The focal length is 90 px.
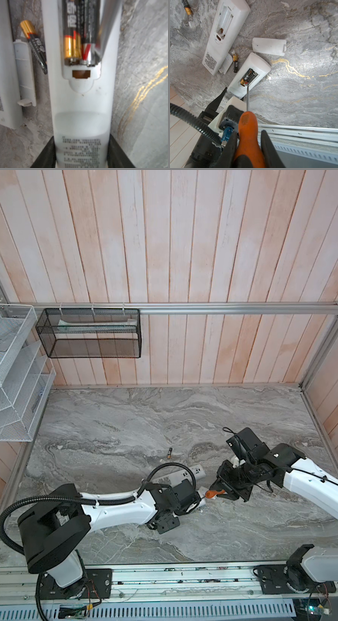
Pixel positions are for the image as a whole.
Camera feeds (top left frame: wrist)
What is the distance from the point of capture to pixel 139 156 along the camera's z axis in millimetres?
93

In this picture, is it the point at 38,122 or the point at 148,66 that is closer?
the point at 148,66

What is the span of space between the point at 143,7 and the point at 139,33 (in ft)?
0.047

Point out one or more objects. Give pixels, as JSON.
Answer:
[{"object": "white remote control", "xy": [81, 116]}]

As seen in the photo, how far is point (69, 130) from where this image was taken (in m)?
0.073

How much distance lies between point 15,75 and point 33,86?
1.9cm

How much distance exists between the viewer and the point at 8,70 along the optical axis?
0.085m

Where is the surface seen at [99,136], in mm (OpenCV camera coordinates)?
(12, 39, 75)

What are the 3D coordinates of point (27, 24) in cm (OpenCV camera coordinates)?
(-4.6, -4.5, 7.6)

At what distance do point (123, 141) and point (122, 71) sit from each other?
2.56 inches

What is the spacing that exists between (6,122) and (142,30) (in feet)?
0.476

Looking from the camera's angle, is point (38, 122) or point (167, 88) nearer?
point (167, 88)

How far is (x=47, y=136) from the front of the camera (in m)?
0.114

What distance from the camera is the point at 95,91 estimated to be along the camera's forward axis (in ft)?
0.215

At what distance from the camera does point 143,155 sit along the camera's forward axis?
0.299 feet

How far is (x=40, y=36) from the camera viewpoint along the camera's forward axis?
8.5 centimetres

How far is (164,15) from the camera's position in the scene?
64 millimetres
